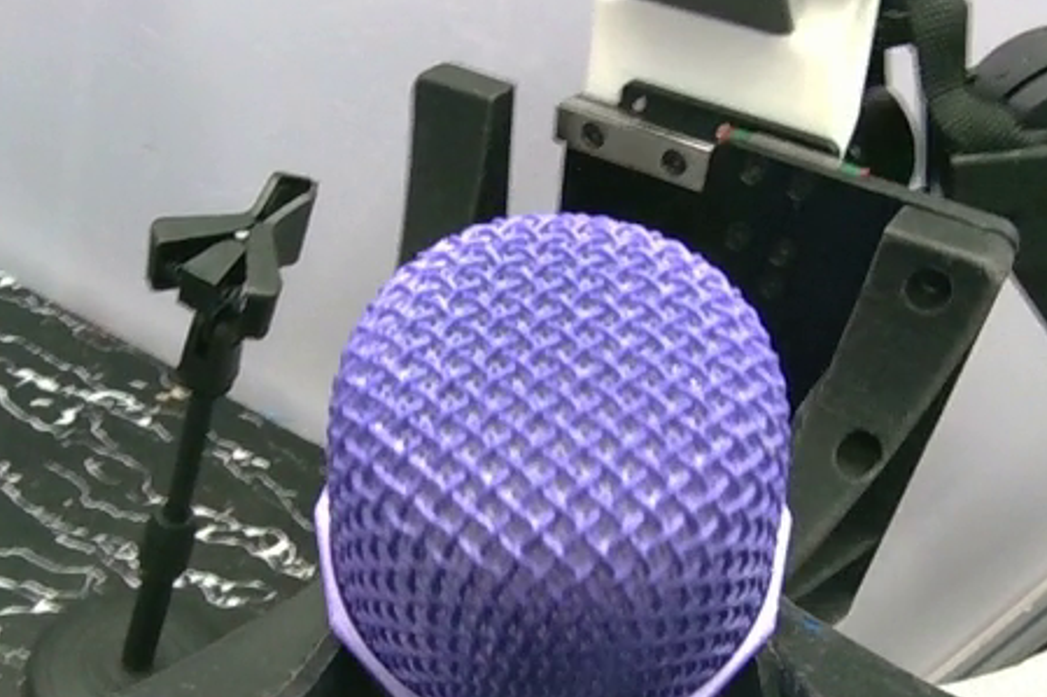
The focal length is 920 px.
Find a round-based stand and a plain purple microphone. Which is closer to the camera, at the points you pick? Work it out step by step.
Round-based stand: pixel (75, 672), depth ~ 49.5 cm
Plain purple microphone: pixel (551, 511), depth ~ 7.3 cm
Compare the depths: 7.3 < 49.5
Closer: plain purple microphone
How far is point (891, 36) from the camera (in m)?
0.23
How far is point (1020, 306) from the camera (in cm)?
58.5
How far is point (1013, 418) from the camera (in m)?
0.62
